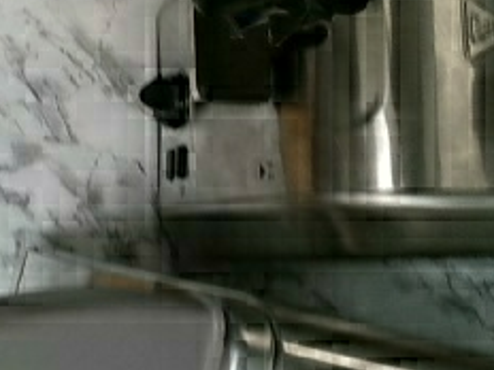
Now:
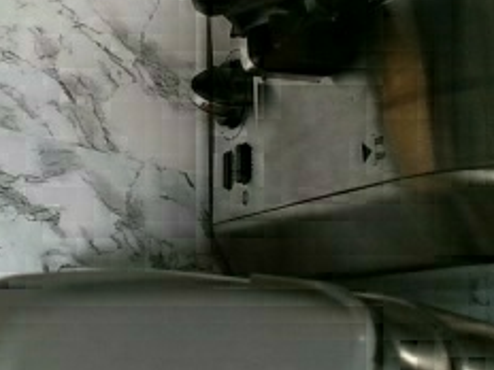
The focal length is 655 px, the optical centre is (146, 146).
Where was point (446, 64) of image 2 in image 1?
[319, 111]
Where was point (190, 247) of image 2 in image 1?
[140, 225]
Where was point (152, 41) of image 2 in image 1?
[109, 46]
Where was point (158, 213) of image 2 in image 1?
[114, 197]
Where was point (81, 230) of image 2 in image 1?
[48, 211]
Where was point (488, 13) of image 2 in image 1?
[349, 76]
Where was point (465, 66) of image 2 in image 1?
[331, 115]
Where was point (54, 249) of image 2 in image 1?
[24, 228]
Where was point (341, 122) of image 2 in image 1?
[248, 144]
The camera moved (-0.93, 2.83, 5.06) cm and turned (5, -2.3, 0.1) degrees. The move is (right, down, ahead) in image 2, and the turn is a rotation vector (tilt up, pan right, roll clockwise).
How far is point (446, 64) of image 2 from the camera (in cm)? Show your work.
Same point in image 1: (319, 111)
Lens distortion: small
Without the rotation = (319, 111) rotated by (-5, 2.3, -0.1) degrees = (347, 168)
Disparity in y = 168 - 64 = 104 px
Pixels from centre = 168 - 146 = 22 px
Depth = (focal length × move down - pixels from centre × move ahead) / disparity = (655 × 2.83 - 22 × 5.06) / 104 = (1853.65 - 111.32) / 104 = 1742.33 / 104 = 16.8 cm
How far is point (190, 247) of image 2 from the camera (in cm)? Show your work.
Same point in image 1: (140, 225)
Lens distortion: small
Without the rotation = (140, 225) rotated by (-5, 2.3, -0.1) degrees = (167, 284)
Disparity in y = 284 - 247 = 37 px
Pixels from centre = 284 - 146 = 138 px
Depth = (focal length × move down - pixels from centre × move ahead) / disparity = (655 × 2.83 - 138 × 5.06) / 37 = (1853.65 - 698.28) / 37 = 1155.37 / 37 = 31.2 cm
